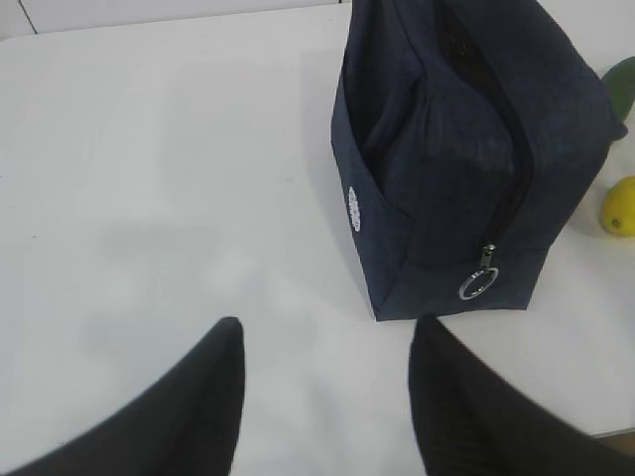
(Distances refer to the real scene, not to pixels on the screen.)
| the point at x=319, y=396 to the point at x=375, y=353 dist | 5.0 cm |
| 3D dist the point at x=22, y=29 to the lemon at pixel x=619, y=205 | 65.7 cm |
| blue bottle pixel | no blue bottle visible |
